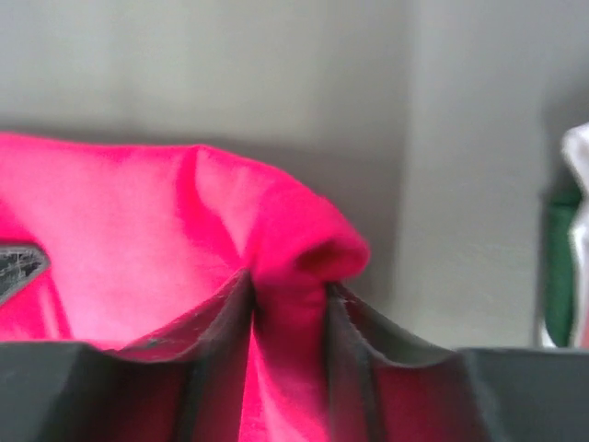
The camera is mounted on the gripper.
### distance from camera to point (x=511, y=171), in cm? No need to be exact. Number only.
12

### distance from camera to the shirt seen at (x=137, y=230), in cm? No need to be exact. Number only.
15

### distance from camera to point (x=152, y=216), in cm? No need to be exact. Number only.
15

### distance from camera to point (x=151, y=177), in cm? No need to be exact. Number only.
14

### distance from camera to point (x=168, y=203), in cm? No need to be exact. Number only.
15

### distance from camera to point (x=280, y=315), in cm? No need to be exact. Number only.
12

